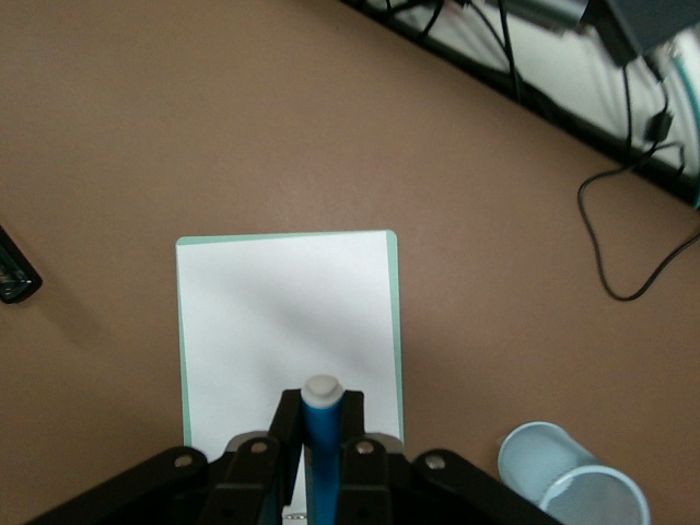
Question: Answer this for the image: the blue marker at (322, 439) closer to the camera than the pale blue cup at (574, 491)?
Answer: Yes

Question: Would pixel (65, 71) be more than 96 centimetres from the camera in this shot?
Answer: No

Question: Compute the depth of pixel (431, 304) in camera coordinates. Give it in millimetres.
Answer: 430 millimetres

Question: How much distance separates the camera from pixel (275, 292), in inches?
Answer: 16.7 inches

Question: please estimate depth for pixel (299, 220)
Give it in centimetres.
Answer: 42.7 centimetres

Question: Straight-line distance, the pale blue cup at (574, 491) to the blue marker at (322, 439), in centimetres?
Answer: 38.4 centimetres

